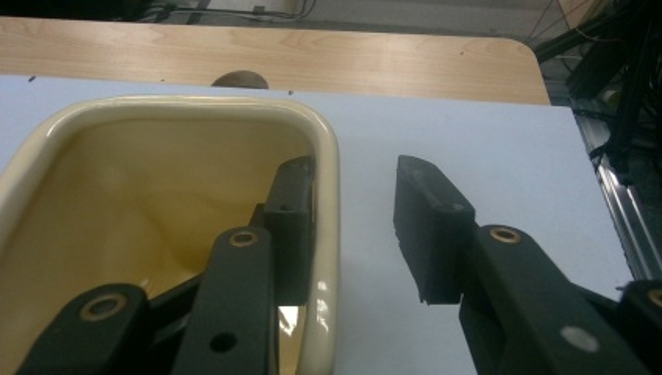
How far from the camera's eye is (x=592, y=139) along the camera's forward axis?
108.8 cm

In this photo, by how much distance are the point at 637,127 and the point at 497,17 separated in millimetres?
687

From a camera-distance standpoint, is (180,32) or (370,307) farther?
(180,32)

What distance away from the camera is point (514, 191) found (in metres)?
0.204

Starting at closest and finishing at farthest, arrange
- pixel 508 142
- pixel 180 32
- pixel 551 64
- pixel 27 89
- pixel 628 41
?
1. pixel 508 142
2. pixel 27 89
3. pixel 180 32
4. pixel 628 41
5. pixel 551 64

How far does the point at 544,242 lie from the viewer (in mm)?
188

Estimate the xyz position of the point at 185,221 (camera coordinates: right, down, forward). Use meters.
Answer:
(-0.061, 0.014, 0.141)

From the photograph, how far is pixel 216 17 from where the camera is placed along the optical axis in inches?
56.48

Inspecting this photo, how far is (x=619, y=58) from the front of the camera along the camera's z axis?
1043 millimetres

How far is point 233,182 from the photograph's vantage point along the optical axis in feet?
0.387

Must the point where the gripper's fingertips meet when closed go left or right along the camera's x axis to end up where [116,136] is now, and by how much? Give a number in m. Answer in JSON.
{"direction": "left", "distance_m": 0.070}

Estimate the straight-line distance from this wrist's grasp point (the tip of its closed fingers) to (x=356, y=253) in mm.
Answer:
79

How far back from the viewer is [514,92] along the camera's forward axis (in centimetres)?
27.6

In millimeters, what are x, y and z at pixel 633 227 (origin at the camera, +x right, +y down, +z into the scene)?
(842, 112, 938)

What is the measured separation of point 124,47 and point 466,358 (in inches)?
14.27

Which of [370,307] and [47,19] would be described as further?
[47,19]

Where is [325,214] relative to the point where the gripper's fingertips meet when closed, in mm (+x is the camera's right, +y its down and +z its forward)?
(-10, 0, -35)

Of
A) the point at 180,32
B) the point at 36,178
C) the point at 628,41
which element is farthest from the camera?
the point at 628,41

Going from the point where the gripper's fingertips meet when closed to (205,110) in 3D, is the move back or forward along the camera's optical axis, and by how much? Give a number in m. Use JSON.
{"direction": "back", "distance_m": 0.021}

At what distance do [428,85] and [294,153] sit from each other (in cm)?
21.7

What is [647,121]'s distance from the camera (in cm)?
104.8

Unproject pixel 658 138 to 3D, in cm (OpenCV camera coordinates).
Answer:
(99.5, -14.9, 102.6)

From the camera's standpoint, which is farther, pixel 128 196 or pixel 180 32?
pixel 180 32

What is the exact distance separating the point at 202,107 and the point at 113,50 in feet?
0.957

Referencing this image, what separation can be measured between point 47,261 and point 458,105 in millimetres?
237

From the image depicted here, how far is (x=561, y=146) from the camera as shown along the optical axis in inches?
8.69
